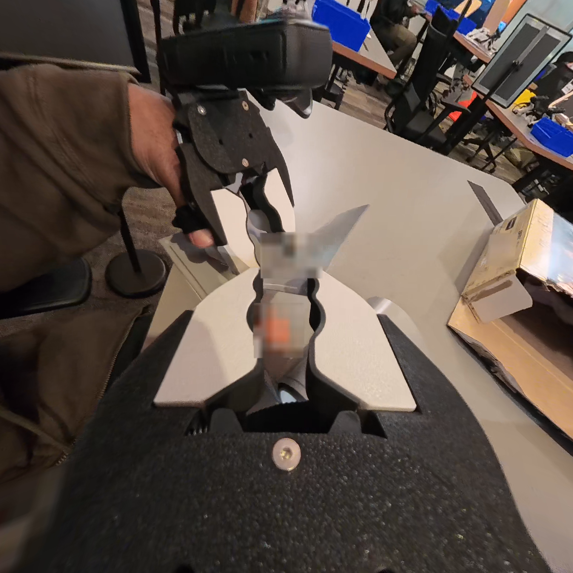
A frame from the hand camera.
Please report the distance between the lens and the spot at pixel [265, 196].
212 mm
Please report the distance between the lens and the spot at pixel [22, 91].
152 mm
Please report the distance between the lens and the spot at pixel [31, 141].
163 mm
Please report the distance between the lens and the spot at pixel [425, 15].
3105 mm
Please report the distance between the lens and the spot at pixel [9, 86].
150 mm
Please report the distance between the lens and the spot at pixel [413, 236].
386 mm
